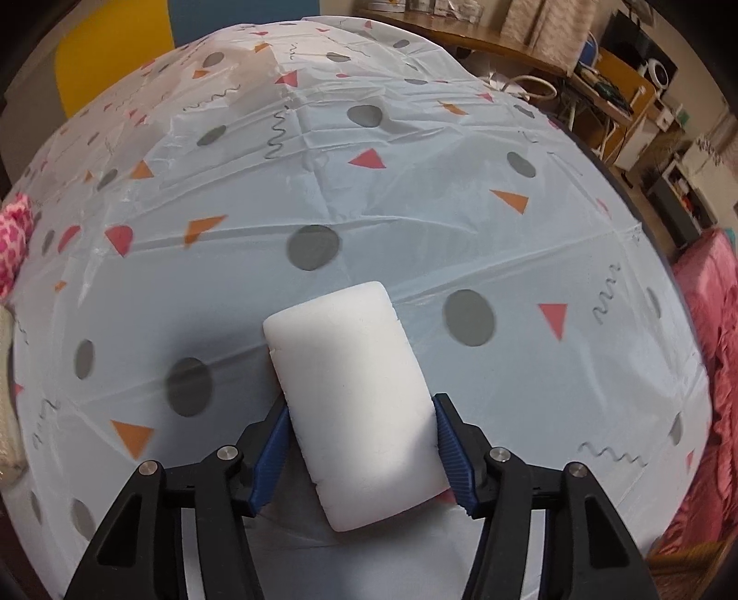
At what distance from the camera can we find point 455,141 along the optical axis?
0.191m

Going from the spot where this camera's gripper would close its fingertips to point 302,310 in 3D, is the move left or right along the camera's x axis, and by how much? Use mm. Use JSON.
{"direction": "left", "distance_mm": 24}

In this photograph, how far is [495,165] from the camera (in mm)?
187

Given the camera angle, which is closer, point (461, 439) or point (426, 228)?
point (461, 439)

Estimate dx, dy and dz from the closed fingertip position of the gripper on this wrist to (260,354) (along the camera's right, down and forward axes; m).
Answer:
(-0.050, -0.021, 0.001)

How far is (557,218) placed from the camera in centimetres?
17.3

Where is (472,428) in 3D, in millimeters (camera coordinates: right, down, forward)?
(36, 35, 85)

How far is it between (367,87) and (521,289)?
22.9 centimetres

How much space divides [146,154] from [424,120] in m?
0.257

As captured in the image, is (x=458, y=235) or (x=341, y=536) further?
(x=458, y=235)

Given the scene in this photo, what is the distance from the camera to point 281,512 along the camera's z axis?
0.340 feet

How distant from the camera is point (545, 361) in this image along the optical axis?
0.438 feet

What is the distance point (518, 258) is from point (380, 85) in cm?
22.0

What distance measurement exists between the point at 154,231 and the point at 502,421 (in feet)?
0.807

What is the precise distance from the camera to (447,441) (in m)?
0.085

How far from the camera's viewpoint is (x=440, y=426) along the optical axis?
0.301 ft

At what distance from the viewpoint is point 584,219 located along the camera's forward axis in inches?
6.95

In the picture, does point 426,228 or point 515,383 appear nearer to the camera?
point 515,383

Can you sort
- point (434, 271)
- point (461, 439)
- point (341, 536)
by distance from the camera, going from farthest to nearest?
point (434, 271) > point (341, 536) > point (461, 439)

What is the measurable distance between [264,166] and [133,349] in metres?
0.149

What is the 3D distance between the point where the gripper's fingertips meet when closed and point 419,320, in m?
0.048

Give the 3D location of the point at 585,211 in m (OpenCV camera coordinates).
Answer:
(0.198, -0.099, 0.180)

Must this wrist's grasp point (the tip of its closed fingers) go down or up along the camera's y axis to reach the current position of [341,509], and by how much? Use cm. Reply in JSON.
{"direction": "down", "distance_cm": 3.0}

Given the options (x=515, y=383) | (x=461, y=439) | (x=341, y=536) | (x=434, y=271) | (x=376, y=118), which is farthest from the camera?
(x=376, y=118)

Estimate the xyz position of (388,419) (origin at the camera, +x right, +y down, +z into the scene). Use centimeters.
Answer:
(0.9, 3.3, 9.3)

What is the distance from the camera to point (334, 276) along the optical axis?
0.146 m

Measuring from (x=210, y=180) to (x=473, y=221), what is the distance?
0.187 metres
